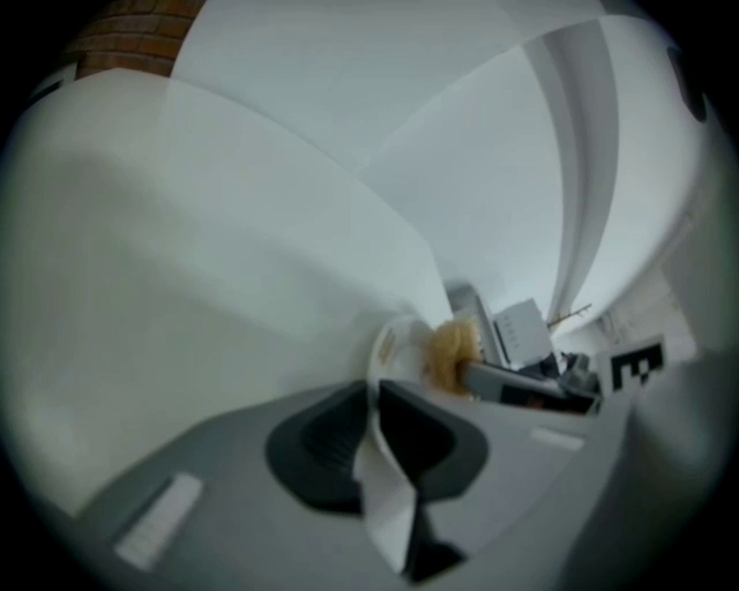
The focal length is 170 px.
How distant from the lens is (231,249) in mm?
89

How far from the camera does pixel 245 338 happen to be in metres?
0.078

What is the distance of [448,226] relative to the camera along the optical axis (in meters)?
0.592

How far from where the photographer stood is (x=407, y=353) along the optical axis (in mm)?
155

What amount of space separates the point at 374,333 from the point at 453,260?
74.2 cm

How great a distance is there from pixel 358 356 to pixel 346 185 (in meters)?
0.241

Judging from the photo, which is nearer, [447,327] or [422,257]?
[447,327]

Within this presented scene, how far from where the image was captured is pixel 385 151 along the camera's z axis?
371mm

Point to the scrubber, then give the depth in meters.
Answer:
(452,351), 0.164 meters

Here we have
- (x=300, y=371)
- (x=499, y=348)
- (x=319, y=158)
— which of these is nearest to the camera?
(x=300, y=371)

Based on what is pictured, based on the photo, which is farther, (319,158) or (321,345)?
(319,158)

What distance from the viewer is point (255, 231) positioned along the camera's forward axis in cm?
10.5

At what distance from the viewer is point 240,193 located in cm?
10.5

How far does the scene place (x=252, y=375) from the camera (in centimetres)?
7.3

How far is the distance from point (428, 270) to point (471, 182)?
1.266 ft

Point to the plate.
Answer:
[390,462]

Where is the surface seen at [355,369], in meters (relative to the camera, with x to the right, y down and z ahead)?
(-0.011, 0.053, 0.117)

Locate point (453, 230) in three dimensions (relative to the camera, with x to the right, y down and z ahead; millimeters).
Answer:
(315, -250, 606)

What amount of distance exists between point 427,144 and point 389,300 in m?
0.450
